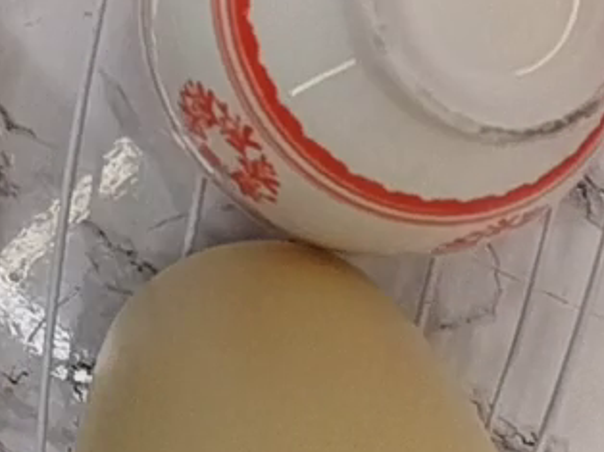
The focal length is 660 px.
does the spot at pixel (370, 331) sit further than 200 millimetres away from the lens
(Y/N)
N
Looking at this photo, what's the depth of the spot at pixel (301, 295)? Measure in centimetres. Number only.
11.8
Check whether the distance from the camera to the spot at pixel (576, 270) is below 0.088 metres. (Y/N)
N
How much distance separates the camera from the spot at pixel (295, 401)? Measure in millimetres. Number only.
88
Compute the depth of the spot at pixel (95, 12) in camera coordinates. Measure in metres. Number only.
0.159
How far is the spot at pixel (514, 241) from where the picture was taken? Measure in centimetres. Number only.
19.1
